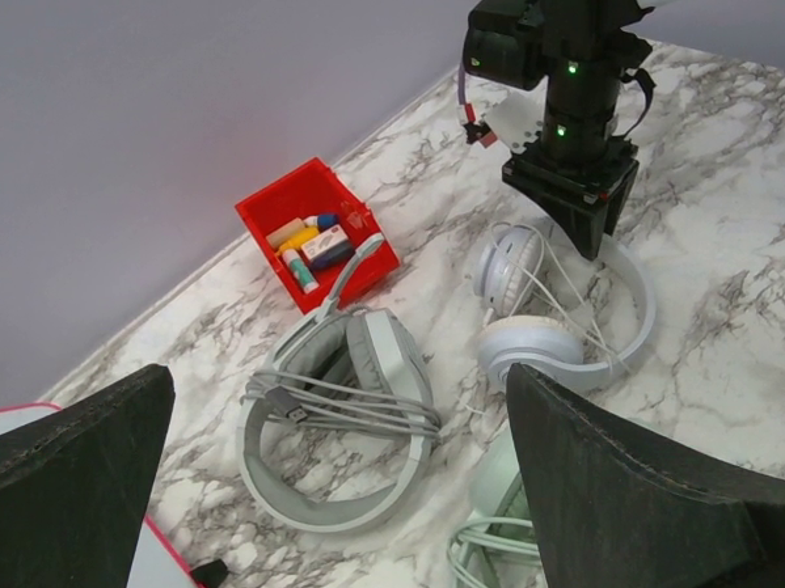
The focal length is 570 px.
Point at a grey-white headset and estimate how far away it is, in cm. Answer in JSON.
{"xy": [338, 380], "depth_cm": 51.6}
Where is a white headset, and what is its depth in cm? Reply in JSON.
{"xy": [532, 341], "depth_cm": 47.1}
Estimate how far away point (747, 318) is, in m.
0.506
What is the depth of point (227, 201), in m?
0.744
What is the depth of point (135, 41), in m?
0.578
